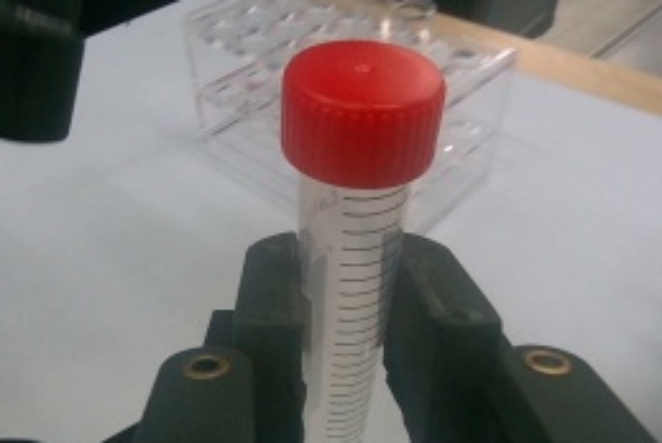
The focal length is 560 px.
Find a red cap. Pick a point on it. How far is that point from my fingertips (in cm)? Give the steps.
Where the fingertips would meet: pixel (347, 319), depth ≈ 11.2 cm
Red cap: pixel (361, 88), depth ≈ 6.2 cm
Ahead = object depth − fingertip depth = 6.2 − 11.2 = -5.0 cm
Right of the fingertips ≈ -0.2 cm
Down from the fingertips ≈ -2.9 cm
Distance = √(ahead² + right² + down²) = √((-5.0)² + (-0.2)² + (-2.9)²) = 5.8 cm
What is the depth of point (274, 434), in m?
0.079
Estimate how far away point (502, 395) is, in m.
0.072
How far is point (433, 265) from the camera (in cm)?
8.7
